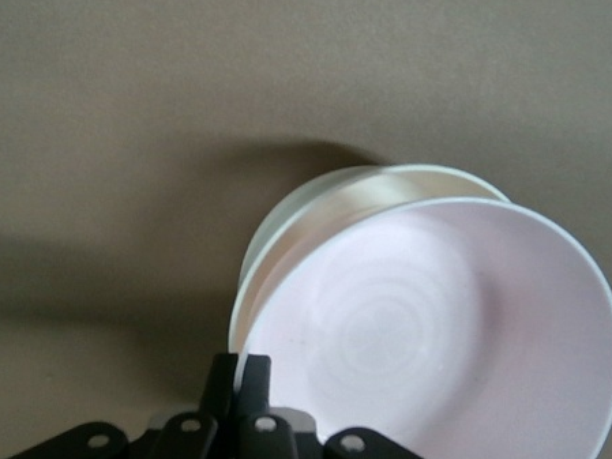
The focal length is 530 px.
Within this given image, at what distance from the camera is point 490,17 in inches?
7.95

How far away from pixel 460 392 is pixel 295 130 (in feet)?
0.401

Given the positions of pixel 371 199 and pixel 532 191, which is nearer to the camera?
pixel 371 199

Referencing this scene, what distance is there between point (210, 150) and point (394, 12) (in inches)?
3.30

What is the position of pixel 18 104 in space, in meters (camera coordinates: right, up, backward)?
(-0.095, 0.041, -0.166)

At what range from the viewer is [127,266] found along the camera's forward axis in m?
0.194

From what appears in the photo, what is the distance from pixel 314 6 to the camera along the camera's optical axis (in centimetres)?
18.3

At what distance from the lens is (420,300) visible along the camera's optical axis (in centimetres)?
20.6

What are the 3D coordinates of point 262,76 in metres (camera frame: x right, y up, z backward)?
(-0.016, 0.054, -0.186)

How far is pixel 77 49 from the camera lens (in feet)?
0.544

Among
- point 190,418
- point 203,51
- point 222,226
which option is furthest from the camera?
point 222,226

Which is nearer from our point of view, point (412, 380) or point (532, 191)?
point (412, 380)

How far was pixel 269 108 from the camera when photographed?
190 millimetres

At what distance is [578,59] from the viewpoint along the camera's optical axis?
0.219m

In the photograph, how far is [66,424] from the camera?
20.8 centimetres

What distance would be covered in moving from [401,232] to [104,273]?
0.361 feet

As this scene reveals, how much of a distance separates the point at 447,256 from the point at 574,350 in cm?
5.5

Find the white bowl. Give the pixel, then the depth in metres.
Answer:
[341, 199], 0.185 metres
